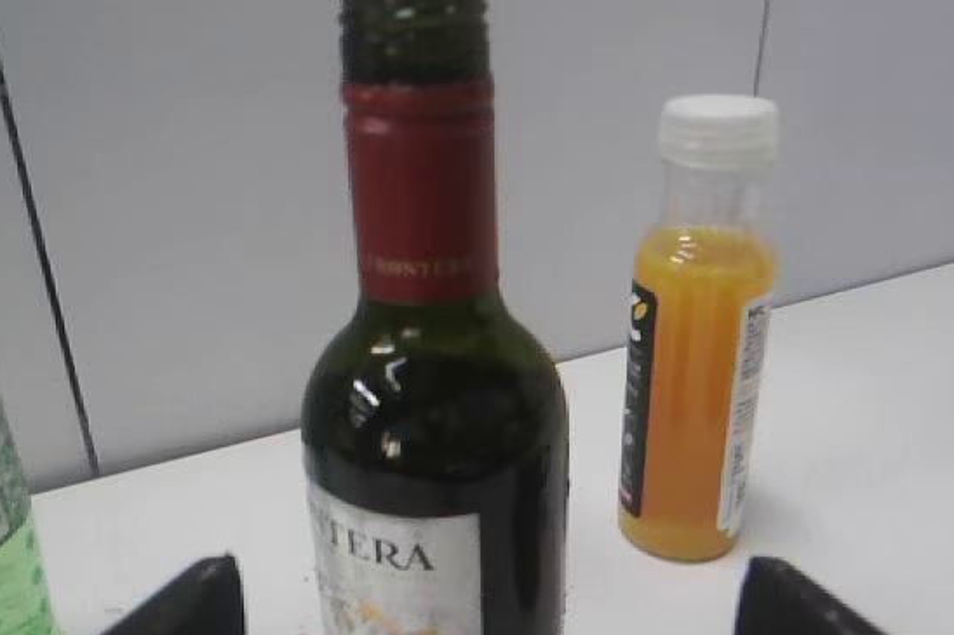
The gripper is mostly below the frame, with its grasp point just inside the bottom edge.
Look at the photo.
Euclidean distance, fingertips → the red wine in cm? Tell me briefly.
Roughly 7.0 cm.
